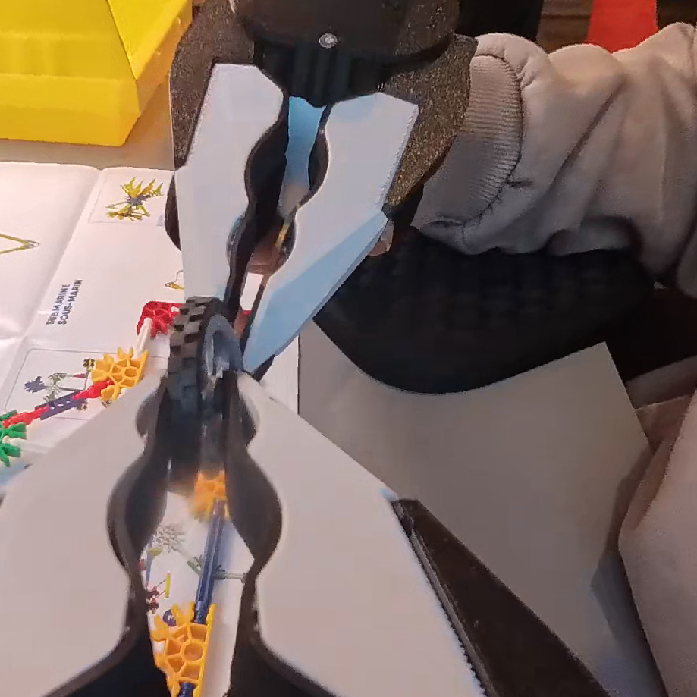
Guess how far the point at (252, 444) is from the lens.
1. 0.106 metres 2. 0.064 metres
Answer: 1
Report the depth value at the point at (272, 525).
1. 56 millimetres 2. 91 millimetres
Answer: 2
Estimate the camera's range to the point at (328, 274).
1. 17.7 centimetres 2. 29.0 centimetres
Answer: 1
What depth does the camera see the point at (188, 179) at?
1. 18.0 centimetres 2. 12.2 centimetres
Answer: 1
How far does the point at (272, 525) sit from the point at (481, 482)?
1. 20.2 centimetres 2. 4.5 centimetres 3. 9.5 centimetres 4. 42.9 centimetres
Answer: 1
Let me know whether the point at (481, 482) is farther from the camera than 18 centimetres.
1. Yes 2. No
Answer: 1
